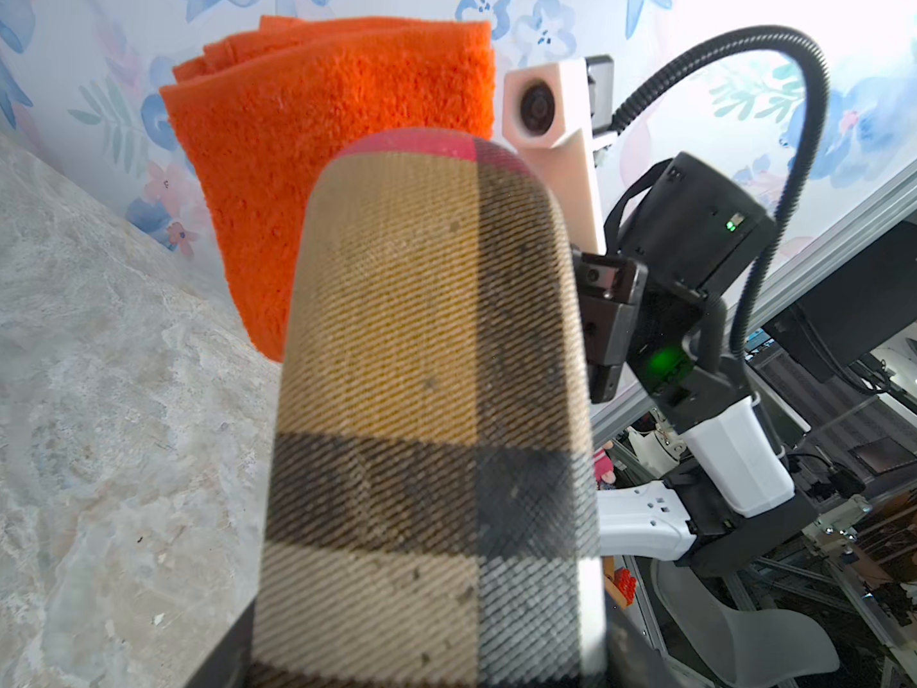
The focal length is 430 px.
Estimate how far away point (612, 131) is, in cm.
22.3
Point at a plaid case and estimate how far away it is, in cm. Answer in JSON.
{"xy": [430, 612], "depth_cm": 5.9}
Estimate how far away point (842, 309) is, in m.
0.679
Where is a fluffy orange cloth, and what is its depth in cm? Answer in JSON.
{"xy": [285, 90], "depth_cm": 14.9}
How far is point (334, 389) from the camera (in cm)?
6.7
